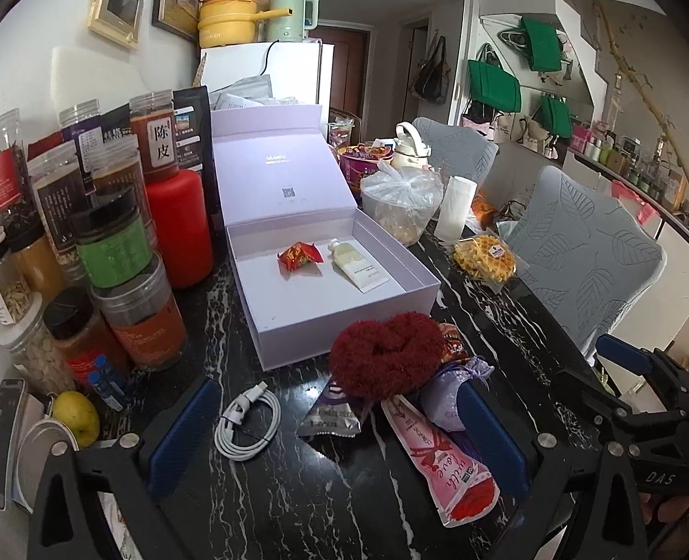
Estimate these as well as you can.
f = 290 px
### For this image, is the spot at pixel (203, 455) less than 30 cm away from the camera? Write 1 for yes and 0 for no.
1

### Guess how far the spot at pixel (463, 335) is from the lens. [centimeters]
From the viewpoint of this photo, the spot at pixel (463, 335) is 35.0 cm away.

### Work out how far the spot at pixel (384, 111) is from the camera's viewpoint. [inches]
The depth of the spot at pixel (384, 111) is 122.4 in.

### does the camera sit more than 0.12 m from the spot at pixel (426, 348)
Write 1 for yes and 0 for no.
1

